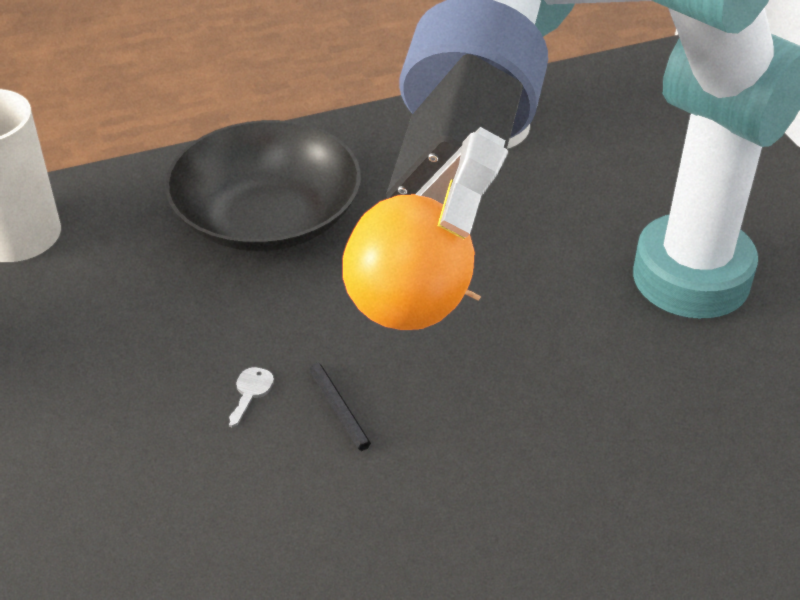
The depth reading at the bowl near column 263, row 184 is 96.7 cm.
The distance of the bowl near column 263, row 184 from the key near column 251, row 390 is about 22.2 cm.
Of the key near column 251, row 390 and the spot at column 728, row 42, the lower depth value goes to the spot at column 728, row 42.
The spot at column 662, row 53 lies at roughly 111.5 cm from the camera.
